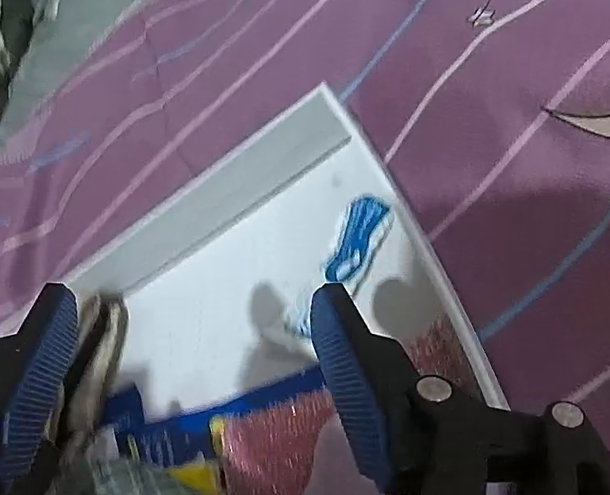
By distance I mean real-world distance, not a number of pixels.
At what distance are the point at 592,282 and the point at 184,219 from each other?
0.584 feet

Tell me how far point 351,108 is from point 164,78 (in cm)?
13.1

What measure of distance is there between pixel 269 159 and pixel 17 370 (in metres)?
0.15

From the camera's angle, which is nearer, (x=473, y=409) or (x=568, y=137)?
(x=473, y=409)

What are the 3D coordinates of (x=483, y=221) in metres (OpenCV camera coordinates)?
(0.067, -0.007, 0.173)

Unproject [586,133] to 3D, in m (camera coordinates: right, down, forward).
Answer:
(0.101, -0.034, 0.147)

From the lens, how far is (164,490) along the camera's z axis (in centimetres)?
14.3

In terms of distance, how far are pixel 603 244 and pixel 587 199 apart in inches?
0.64

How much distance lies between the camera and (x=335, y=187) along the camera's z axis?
216 mm

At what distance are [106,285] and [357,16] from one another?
190 mm

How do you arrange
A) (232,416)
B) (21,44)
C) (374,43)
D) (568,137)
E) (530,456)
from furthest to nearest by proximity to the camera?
1. (21,44)
2. (374,43)
3. (232,416)
4. (568,137)
5. (530,456)

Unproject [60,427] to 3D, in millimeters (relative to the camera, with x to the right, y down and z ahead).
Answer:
(-125, 103, 228)

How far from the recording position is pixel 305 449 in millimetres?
161

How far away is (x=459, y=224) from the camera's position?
0.18 m

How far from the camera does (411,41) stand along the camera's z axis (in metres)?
0.19

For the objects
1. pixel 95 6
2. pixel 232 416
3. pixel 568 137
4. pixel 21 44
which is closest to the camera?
pixel 568 137

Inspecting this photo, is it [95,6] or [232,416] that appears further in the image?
[95,6]

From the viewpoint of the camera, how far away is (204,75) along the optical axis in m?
0.25

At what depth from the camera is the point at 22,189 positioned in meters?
0.31

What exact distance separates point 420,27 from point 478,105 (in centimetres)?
4.7

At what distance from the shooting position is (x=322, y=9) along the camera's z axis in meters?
0.22

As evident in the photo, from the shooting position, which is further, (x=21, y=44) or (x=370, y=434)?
(x=21, y=44)

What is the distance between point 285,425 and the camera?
17.0 centimetres
